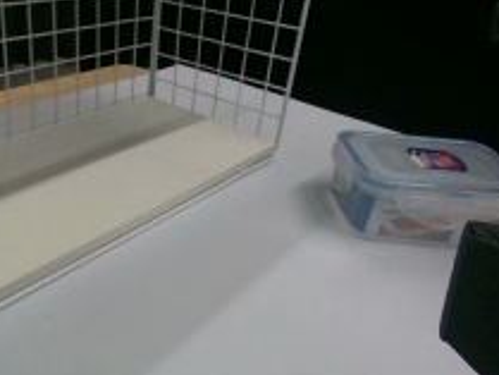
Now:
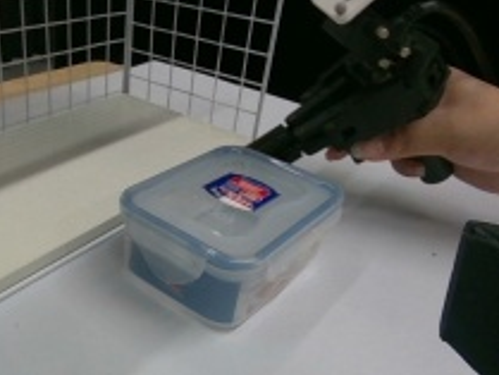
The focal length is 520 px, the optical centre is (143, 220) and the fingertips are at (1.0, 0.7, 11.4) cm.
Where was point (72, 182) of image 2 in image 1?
[99, 182]
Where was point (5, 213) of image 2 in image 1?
[35, 210]
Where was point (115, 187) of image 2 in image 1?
[140, 187]
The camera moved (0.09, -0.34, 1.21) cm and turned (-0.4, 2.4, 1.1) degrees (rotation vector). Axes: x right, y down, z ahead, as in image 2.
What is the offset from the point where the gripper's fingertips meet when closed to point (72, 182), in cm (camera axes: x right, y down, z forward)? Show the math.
Same point in image 1: (99, 182)
Lens distortion: small
With the camera's turn undone = (99, 182) rotated by (0.4, -2.4, -1.1) degrees = (76, 179)
Shift in x = 76 - 72 = 4 px, too small to triangulate
Depth by eye ~ 37.2 cm
Right of the camera = (x - centre x) * depth / focal length = (72 - 143) * 37.2 / 520 = -5.1 cm
Down from the camera = (y - centre y) * depth / focal length = (182 - 220) * 37.2 / 520 = -2.7 cm
Offset = (right, down, depth) - fingertips = (-5.1, -2.7, 37.2) - (1.0, 0.7, 11.4) = (-6.1, -3.4, 25.8) cm
Is that point where the fingertips would close? no
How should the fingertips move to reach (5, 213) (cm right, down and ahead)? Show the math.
Same point in image 1: (35, 210)
Lens distortion: small
With the camera's turn undone = (35, 210) rotated by (0.4, -2.4, -1.1) degrees = (12, 209)
Shift in x = 12 - 5 = 7 px, too small to triangulate
Depth by eye ~ 33.1 cm
Right of the camera = (x - centre x) * depth / focal length = (5 - 143) * 33.1 / 520 = -8.8 cm
Down from the camera = (y - centre y) * depth / focal length = (213 - 220) * 33.1 / 520 = -0.4 cm
Offset = (right, down, depth) - fingertips = (-8.8, -0.4, 33.1) - (1.0, 0.7, 11.4) = (-9.8, -1.1, 21.7) cm
Is that point where the fingertips would close? no
